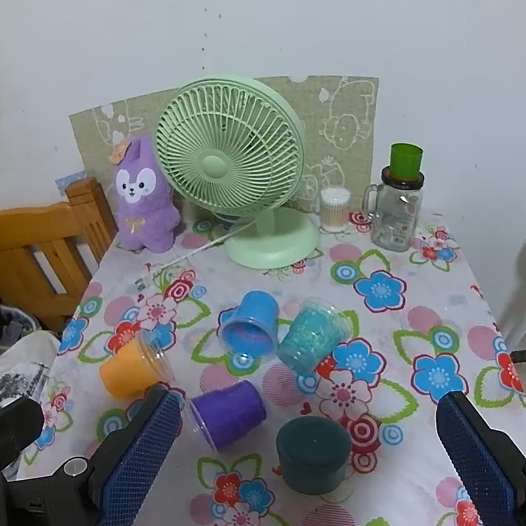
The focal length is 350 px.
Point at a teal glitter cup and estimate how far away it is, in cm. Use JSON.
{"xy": [313, 338], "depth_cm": 41.3}
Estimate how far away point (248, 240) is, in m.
0.608
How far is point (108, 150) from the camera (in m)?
0.566
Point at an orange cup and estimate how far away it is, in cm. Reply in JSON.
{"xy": [131, 366], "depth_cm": 38.3}
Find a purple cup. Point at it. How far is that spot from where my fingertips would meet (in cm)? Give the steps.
Where the fingertips would meet: at (310, 394), depth ≈ 12.9 cm
Purple cup: at (229, 414), depth ≈ 34.2 cm
Ahead = object depth - fingertip depth = 34.2 - 12.9 = 21.3 cm
Right of the fingertips ≈ -8.3 cm
Down from the fingertips ≈ 8.4 cm
Distance = √(ahead² + right² + down²) = √(21.3² + (-8.3)² + 8.4²) = 24.4 cm
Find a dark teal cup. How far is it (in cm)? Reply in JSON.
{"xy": [313, 453], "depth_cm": 26.5}
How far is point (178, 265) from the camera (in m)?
0.598
